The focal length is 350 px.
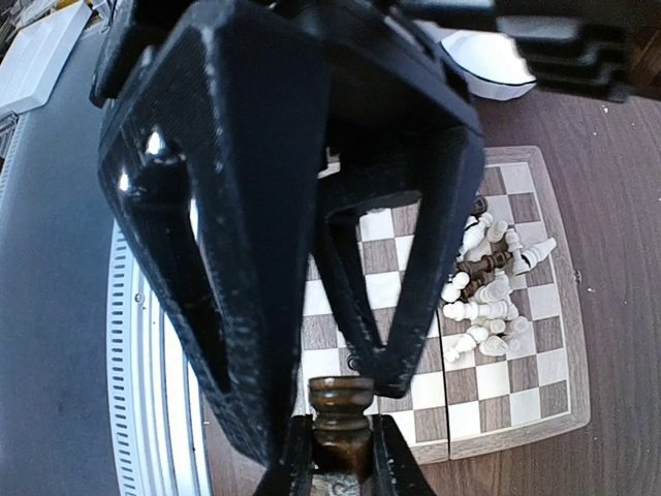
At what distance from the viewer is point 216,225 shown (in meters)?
0.048

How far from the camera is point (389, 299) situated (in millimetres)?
299

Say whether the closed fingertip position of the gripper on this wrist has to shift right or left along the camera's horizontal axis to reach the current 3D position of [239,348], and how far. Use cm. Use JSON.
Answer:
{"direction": "left", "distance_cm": 1.8}

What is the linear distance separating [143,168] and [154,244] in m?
0.018

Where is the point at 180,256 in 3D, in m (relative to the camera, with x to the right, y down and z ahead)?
(-0.035, 0.003, 0.075)

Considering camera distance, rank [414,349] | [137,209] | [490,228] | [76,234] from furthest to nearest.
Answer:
[76,234] > [490,228] > [414,349] > [137,209]

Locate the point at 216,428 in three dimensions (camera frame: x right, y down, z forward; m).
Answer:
(-0.121, 0.185, 0.308)

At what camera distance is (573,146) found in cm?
34.1

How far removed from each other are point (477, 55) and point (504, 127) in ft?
0.362

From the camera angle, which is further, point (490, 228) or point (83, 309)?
point (83, 309)

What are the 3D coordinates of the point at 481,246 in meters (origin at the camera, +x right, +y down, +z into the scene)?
(0.133, 0.001, 0.300)

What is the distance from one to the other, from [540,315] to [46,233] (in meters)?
0.629

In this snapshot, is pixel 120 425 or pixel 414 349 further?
pixel 120 425

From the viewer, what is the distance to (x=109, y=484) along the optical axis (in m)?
0.294

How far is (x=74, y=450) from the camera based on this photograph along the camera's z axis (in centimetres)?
30.9

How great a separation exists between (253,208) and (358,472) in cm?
6.8

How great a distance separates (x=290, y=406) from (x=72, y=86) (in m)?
0.718

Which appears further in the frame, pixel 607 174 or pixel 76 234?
pixel 76 234

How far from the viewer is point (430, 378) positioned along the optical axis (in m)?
0.276

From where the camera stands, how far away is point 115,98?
6.9cm

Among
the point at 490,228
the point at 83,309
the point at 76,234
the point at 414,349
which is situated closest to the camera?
the point at 414,349

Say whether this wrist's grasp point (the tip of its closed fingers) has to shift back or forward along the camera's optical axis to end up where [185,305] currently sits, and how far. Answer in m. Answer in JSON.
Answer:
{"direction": "back", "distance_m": 0.022}

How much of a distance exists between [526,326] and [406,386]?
0.206 metres

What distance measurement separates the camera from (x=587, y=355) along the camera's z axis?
0.281 m

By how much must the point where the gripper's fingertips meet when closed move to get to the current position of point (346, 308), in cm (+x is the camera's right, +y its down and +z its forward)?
(0.2, -3.5, 1.8)

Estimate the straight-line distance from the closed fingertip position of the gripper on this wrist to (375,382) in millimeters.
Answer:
18

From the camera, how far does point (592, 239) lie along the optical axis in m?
0.311
